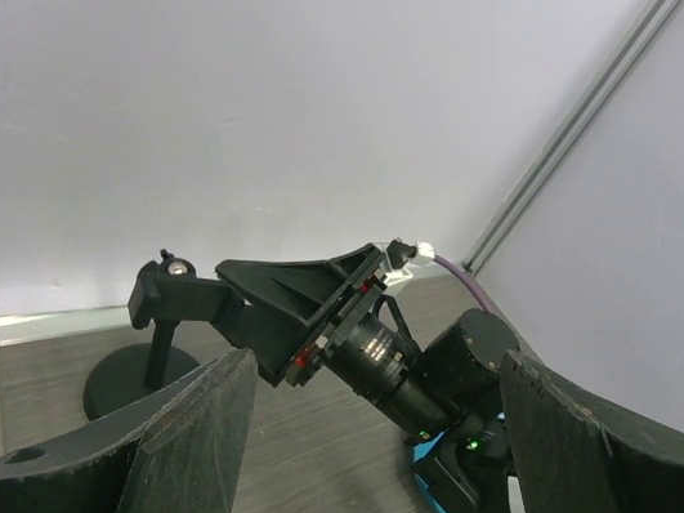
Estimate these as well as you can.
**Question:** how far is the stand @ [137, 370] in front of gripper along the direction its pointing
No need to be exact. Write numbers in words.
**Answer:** One hundred seventy-seven millimetres.

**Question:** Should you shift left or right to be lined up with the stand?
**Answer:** Left.

